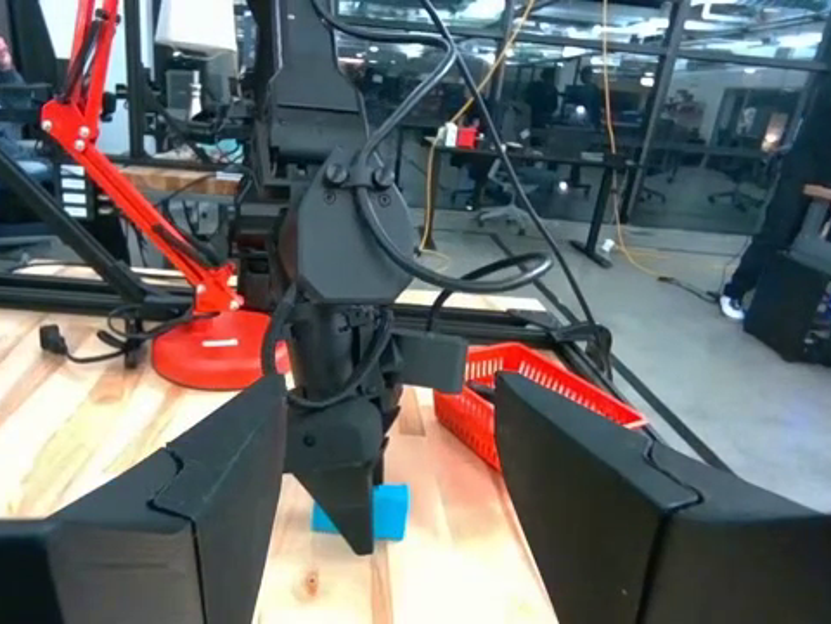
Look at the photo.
Please say if the red tray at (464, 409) is on the left or right of the tool.
[A] left
[B] right
[B] right
Is the blue block at (392, 493) inside 40 cm of the manipulator's finger tips?
[A] Yes
[B] No
[A] Yes
How far must the end effector move forward until its tips are level with the red tray?
[A] 15.3 cm
[B] 7.5 cm
[C] 64.9 cm
[D] 31.6 cm
[D] 31.6 cm
